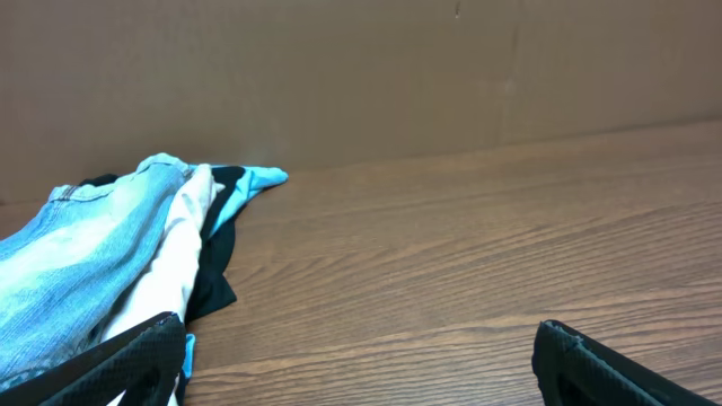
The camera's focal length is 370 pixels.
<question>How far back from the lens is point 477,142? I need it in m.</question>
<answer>0.654 metres</answer>
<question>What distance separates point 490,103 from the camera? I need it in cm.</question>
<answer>61.9 centimetres</answer>
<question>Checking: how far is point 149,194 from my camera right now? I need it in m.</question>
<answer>0.383 metres</answer>
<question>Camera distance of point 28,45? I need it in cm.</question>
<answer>46.5 centimetres</answer>
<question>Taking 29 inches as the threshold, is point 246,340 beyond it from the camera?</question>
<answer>no</answer>
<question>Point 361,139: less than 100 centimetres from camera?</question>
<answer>yes</answer>
